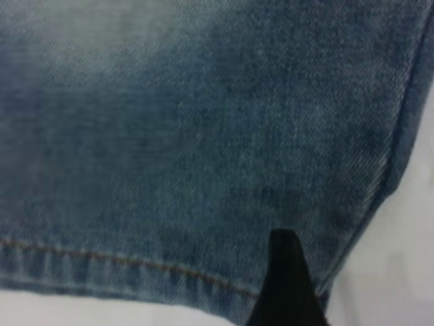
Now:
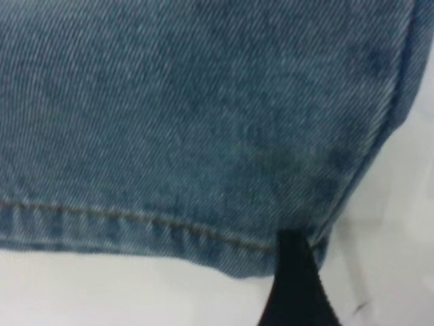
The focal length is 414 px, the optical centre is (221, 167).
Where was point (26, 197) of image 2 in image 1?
[58, 243]
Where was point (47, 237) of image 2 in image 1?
[73, 281]
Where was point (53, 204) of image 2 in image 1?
[82, 250]
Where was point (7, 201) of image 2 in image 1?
[40, 246]
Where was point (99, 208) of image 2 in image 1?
[123, 256]
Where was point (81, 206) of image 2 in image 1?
[107, 253]
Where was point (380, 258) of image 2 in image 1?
[378, 311]
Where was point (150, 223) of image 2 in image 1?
[167, 272]
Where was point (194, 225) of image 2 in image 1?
[208, 274]
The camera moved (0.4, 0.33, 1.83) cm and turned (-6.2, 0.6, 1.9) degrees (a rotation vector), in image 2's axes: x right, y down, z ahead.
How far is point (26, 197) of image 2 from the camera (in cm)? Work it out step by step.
Match in image 1: (58, 243)
Lens distortion: small
Corrected for the turn = (58, 243) rotated by (6.2, -0.6, -1.9) degrees = (57, 203)
Disparity in x = 57 − 26 = 31 px
Pixels from centre = 57 − 221 = -164 px
Depth = (focal length × move right − pixels from centre × move ahead) ÷ disparity = (414 × 0.4 − (-164) × 1.83) ÷ 31 = (165.6 − (-300.12)) ÷ 31 = 465.72 ÷ 31 = 15.0 cm
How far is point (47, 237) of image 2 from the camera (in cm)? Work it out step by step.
Match in image 1: (73, 281)
Lens distortion: small
Corrected for the turn = (73, 281) rotated by (6.2, -0.6, -1.9) degrees = (75, 239)
Disparity in x = 75 − 47 = 28 px
Pixels from centre = 75 − 221 = -146 px
Depth = (focal length × move right − pixels from centre × move ahead) ÷ disparity = (414 × 0.4 − (-146) × 1.83) ÷ 28 = (165.6 − (-267.18)) ÷ 28 = 432.78 ÷ 28 = 15.5 cm
